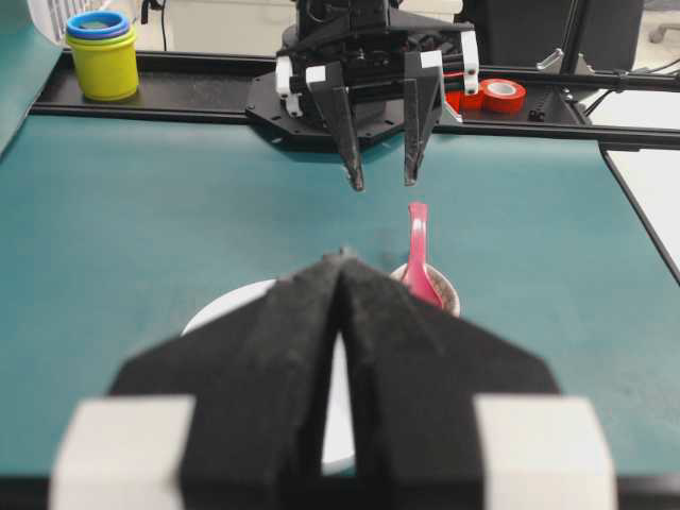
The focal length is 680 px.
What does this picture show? A robot's-eye view of a teal table with a plate, a small bowl with a spoon in it, and a second robot gripper facing the camera from the far side.
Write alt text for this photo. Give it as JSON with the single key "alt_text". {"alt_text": "View past a dark gripper of a teal work surface with a white plate and a small bowl holding a spoon, and another robot gripper on the far side."}
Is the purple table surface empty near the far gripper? The table is teal, not purple.
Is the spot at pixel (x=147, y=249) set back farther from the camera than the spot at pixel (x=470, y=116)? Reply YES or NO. NO.
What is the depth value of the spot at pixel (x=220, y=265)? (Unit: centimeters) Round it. Approx. 56 cm.
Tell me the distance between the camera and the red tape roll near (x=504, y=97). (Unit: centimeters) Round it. Approx. 81 cm.
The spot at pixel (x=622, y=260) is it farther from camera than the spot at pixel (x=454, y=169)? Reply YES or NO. NO.
